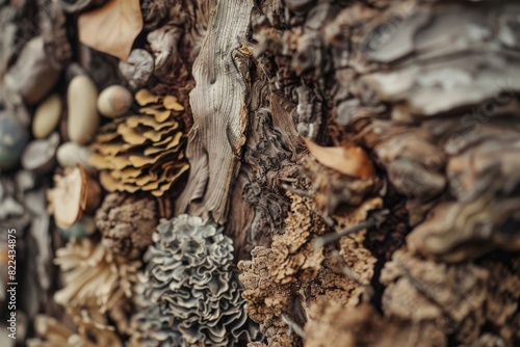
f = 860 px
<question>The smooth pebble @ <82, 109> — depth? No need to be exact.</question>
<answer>Depth: 543 millimeters.</answer>
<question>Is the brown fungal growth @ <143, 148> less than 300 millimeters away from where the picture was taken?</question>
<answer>no</answer>
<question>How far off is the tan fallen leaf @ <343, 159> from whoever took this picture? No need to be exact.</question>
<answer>Depth: 414 millimeters.</answer>
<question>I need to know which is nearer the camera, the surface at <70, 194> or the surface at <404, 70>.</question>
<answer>The surface at <404, 70>.</answer>
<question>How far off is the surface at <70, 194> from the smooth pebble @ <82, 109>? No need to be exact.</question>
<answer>I'd say 55 millimeters.</answer>
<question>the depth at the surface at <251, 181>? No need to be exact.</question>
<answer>I'd say 505 millimeters.</answer>
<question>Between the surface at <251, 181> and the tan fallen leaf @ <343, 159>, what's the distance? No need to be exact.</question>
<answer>roughly 102 millimeters</answer>
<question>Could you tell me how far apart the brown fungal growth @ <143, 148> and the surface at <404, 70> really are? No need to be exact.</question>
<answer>It's about 197 millimeters.</answer>
